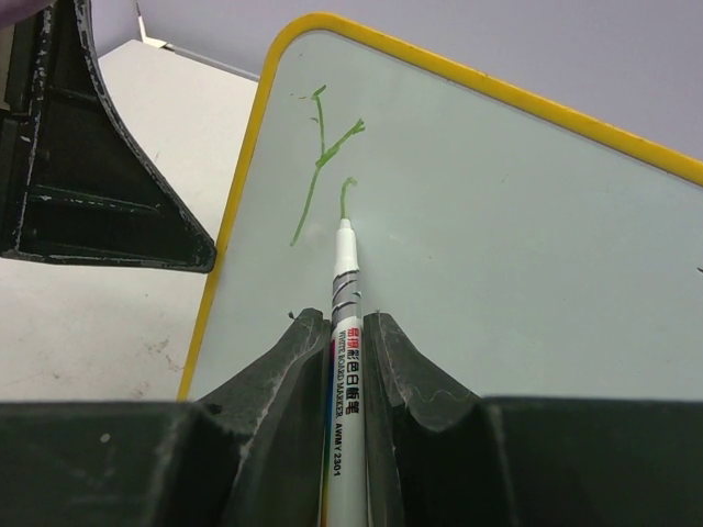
1. Has the white marker at (344,276) got more than 0.06 meters of space between it and the camera? Yes or no?
Yes
2. Tell me the distance from the viewpoint to the board at (553,253). (in meters)
The board at (553,253) sits about 0.166 meters away.
3. camera to the short curved stroke at (346,190) distance pls
(in meters)
That's 0.197 meters.
4. please estimate depth for the spot at pixel (116,331)
(in meters)
0.374 meters.
5. depth from camera for the spot at pixel (576,332)
(in meters)
0.167 meters or so.
6. How far does the camera sit from the spot at pixel (118,291)? (in meters)
The depth is 0.397 meters.
7. how far away is the spot at pixel (325,391) from the short curved stroke at (346,190)
(in meters)
~0.099 meters
